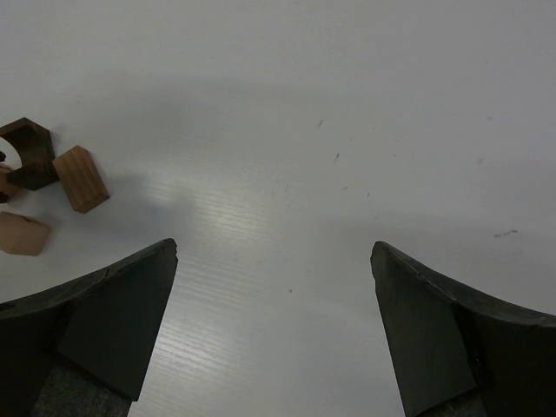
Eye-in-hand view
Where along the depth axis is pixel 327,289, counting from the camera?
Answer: Roughly 27.8 centimetres from the viewpoint.
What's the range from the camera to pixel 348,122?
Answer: About 30.7 centimetres.
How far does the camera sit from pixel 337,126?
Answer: About 30.8 centimetres from the camera.
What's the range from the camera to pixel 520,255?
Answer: It's roughly 26.4 centimetres from the lens.
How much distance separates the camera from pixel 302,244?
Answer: It's roughly 28.9 centimetres from the lens.
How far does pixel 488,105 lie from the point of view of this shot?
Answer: Its depth is about 29.3 centimetres.
